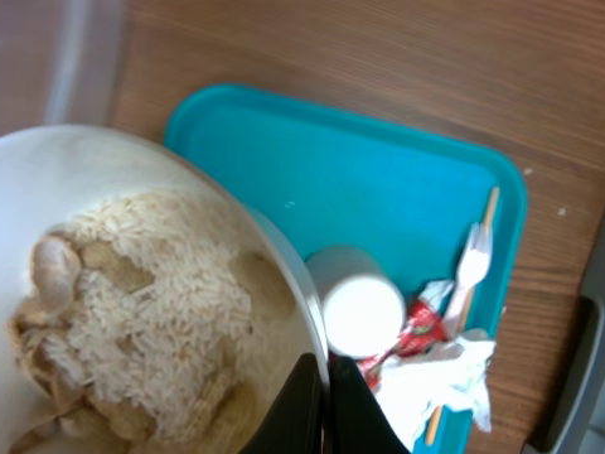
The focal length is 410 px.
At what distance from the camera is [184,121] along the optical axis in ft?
1.070

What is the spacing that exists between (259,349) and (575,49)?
0.393 meters

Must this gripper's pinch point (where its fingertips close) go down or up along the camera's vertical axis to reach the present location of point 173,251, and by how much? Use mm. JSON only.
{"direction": "up", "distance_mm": 27}

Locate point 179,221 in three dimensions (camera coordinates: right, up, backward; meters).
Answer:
(-0.036, 0.002, -0.123)

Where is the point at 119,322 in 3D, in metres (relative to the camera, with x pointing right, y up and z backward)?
(-0.056, -0.029, -0.129)

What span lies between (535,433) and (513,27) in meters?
0.378

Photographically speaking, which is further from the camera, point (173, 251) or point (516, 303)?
point (516, 303)

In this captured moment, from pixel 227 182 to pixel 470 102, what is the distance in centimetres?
21.9

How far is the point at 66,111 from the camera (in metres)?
0.326

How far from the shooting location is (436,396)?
0.344 meters

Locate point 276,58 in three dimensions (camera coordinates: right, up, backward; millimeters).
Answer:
(-20, 136, -333)

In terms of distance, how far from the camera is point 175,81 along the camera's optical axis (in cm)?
33.1

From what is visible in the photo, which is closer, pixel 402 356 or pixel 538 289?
pixel 402 356

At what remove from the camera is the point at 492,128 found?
1.148ft

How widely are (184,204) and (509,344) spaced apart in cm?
35.8

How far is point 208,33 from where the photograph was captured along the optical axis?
32.9cm

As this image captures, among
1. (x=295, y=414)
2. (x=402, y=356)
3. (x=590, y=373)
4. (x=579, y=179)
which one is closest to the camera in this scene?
(x=295, y=414)

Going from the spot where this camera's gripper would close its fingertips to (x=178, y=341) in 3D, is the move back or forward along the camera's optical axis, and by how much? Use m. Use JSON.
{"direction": "forward", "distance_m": 0.033}

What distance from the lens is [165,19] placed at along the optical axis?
1.069 feet

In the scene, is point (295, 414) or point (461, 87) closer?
point (295, 414)

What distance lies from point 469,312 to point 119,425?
31.0cm

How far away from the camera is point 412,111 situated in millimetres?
344

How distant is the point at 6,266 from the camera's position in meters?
0.124

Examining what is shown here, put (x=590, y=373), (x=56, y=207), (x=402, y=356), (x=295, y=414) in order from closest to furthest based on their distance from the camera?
(x=295, y=414)
(x=56, y=207)
(x=402, y=356)
(x=590, y=373)

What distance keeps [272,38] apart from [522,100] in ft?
0.729

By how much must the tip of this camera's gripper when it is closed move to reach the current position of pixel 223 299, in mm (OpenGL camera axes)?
(-28, 12, -29)

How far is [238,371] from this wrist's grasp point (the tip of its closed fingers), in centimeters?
3.9
